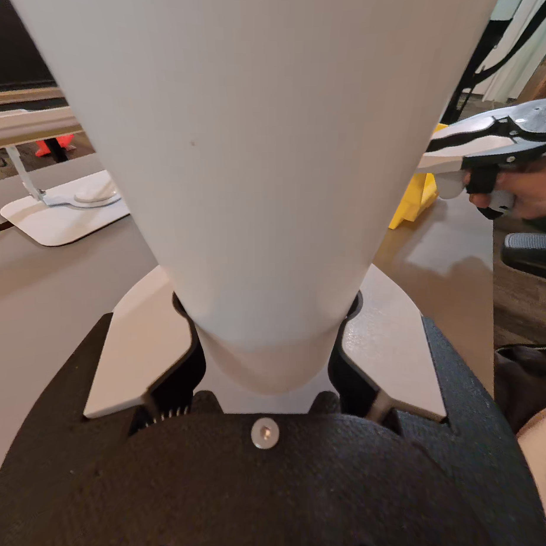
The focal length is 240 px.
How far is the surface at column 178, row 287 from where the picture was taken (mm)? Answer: around 74 millimeters
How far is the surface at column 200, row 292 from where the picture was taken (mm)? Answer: around 67 millimeters
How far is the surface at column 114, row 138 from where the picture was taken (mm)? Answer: around 40 millimeters
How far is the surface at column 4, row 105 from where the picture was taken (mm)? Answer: around 216 millimeters
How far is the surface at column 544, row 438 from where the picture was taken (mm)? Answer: around 228 millimeters
